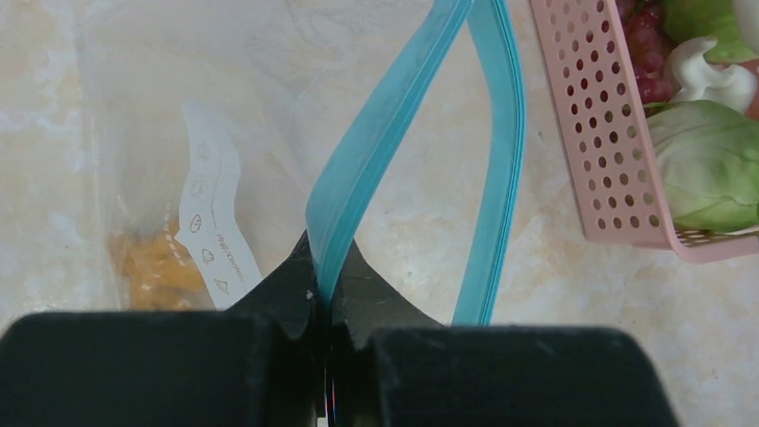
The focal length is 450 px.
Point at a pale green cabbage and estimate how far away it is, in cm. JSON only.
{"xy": [705, 135], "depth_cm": 28.8}
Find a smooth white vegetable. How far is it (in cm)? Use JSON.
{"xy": [708, 83], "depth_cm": 35.0}
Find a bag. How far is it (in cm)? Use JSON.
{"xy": [292, 99], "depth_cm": 33.3}
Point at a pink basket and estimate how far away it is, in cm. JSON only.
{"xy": [610, 155], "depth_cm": 31.2}
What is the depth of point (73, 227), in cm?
29.4
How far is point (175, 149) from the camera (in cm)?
31.3
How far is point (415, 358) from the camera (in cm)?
3.2
